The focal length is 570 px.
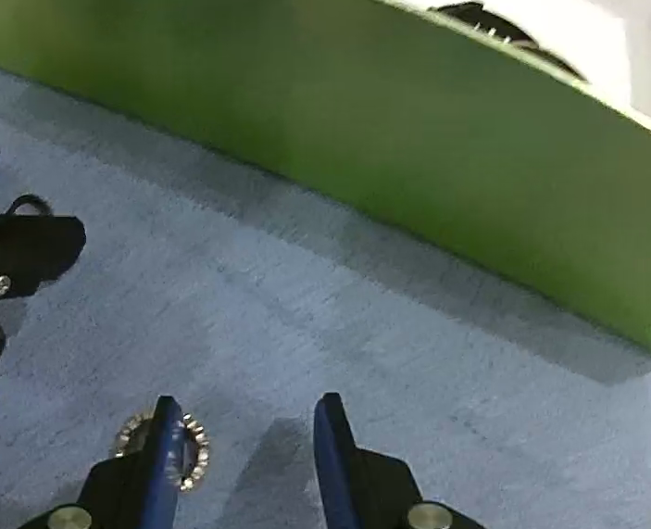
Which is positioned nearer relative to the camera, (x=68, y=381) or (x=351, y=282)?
(x=68, y=381)

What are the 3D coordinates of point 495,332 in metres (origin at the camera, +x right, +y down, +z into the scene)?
(0.049, 0.019, 0.158)

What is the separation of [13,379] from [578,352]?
0.521ft

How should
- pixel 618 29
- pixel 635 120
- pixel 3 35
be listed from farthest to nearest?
pixel 618 29, pixel 3 35, pixel 635 120

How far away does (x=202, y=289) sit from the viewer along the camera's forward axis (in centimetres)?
14.8

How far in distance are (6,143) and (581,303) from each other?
0.186 metres

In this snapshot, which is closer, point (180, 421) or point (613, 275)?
point (180, 421)

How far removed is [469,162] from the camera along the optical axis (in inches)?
5.30

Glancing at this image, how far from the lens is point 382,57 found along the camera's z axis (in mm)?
119

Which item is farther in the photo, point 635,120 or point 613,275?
point 613,275

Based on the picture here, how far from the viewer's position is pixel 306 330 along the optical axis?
0.148 meters

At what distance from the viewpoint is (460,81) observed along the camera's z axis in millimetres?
116

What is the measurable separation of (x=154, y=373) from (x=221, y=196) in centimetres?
5.6

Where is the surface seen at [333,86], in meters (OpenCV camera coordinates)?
(0.003, -0.042, 0.131)

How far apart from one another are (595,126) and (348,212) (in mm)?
79

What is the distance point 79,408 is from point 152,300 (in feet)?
0.112

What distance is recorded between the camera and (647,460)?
0.483ft

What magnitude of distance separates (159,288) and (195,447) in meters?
0.043

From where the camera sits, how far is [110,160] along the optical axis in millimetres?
163

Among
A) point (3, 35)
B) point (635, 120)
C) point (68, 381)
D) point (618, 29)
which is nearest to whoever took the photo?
point (635, 120)

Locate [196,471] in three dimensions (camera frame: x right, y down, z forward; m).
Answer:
(-0.029, 0.049, 0.126)

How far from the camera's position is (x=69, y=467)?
0.120 meters

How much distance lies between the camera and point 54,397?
5.00 inches
